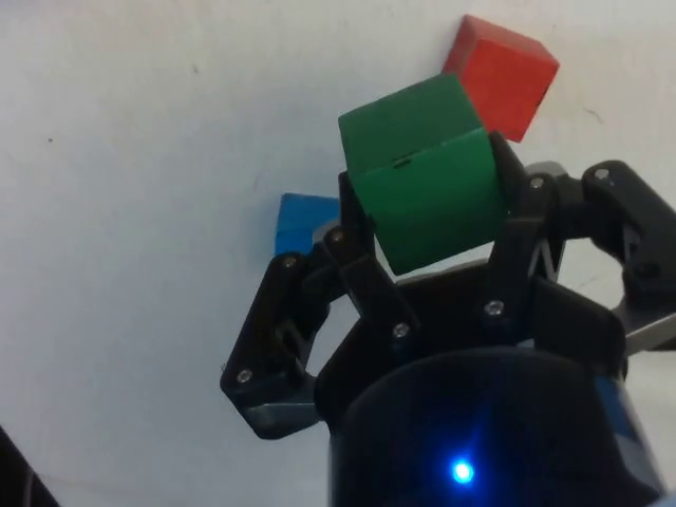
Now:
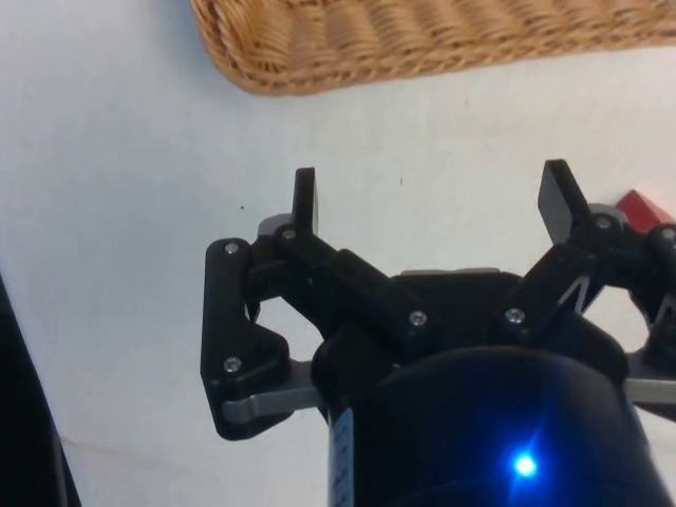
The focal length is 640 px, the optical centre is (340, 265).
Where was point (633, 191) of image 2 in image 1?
[467, 17]
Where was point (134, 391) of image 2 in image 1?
[46, 368]
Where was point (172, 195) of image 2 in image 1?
out of view
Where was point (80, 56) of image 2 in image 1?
out of view
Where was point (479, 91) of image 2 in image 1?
out of view
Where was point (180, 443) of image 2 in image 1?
[117, 421]
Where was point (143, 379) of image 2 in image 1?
[48, 354]
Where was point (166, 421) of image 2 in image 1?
[92, 399]
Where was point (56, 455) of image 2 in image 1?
[9, 449]
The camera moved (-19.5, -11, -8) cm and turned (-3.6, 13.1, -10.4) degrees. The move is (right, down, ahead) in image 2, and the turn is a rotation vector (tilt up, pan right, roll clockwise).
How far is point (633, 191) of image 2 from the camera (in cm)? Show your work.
Match in image 1: (467, 17)
Lens distortion: small
With the camera's turn undone = (467, 17) rotated by (3.6, -13.1, 10.4) degrees = (367, -9)
Shift in x = 367 − 633 = -266 px
Pixels from centre = 367 − 340 = 27 px
Depth = (focal length × move right − pixels from centre × move ahead) ÷ shift = (640 × (-19.5) − 27 × (-8)) ÷ (-266) = (-12480 − (-216)) ÷ (-266) = -12264 ÷ (-266) = 46.1 cm
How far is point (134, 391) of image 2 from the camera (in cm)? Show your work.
Match in image 1: (46, 368)
Lens distortion: small
With the camera's turn undone = (46, 368) rotated by (3.6, -13.1, 10.4) degrees = (-166, 263)
Shift in x = -166 − 134 = -300 px
Pixels from centre = -166 − 340 = -506 px
Depth = (focal length × move right − pixels from centre × move ahead) ÷ shift = (640 × (-19.5) − (-506) × (-8)) ÷ (-300) = (-12480 − 4048) ÷ (-300) = -16528 ÷ (-300) = 55.1 cm
